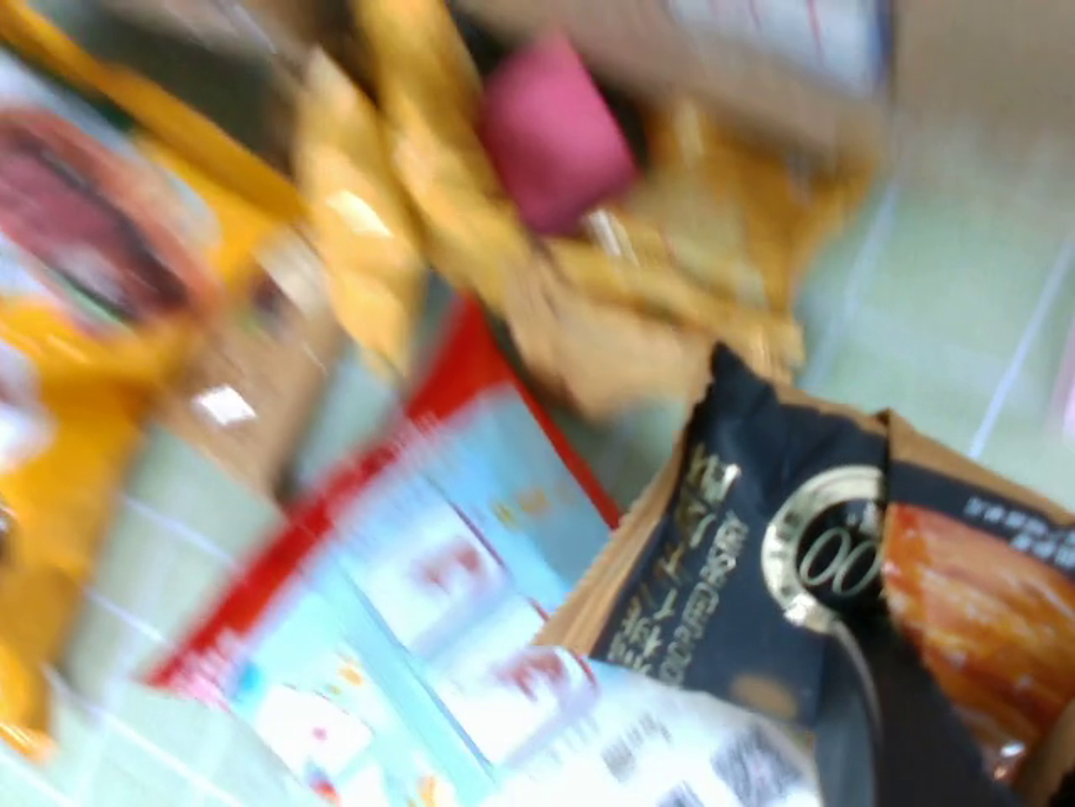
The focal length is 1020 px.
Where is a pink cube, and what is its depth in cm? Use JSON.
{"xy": [555, 142], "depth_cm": 30.8}
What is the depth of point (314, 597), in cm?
30.9
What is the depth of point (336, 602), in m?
0.307
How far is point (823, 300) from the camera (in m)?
0.326
